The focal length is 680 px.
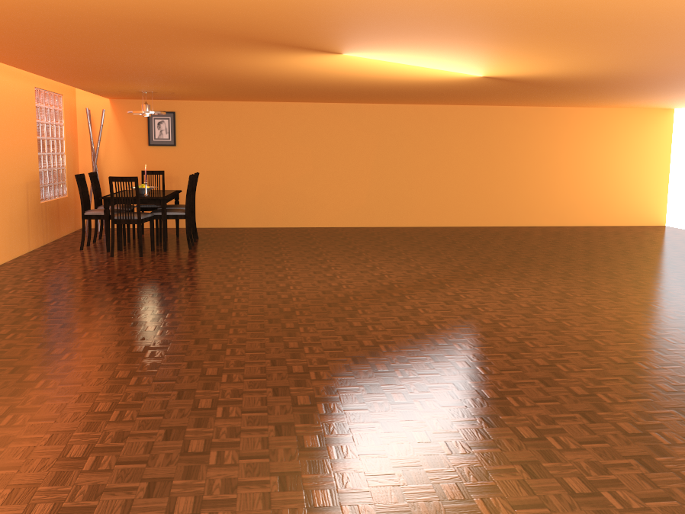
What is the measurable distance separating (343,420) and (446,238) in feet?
19.3

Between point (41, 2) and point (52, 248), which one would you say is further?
point (52, 248)

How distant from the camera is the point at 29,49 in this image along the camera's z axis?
14.4 ft

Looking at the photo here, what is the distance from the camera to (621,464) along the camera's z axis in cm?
238

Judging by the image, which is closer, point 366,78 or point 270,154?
point 366,78

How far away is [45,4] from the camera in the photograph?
2999mm

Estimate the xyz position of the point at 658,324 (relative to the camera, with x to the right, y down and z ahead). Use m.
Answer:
(2.01, 0.43, 4.31)

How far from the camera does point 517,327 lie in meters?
4.20

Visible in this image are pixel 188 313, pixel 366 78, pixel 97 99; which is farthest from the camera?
pixel 97 99

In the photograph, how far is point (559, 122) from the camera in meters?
9.67

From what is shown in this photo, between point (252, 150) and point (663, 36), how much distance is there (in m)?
6.24

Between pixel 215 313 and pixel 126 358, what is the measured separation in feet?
3.30

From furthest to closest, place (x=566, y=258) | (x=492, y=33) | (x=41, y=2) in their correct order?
(x=566, y=258) > (x=492, y=33) > (x=41, y=2)

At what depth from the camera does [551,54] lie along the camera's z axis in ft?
14.6

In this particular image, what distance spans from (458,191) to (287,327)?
19.7 ft

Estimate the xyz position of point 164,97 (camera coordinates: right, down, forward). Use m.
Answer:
(-2.24, -2.01, 8.46)

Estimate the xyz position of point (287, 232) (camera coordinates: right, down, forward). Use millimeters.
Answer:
(-717, -327, 8879)

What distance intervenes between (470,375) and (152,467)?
161 cm

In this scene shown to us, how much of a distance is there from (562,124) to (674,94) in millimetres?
2361

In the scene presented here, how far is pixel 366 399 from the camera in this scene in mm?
2964

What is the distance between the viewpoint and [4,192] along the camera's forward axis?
633cm

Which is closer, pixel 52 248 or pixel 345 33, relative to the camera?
pixel 345 33

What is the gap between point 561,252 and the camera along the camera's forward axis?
731 centimetres
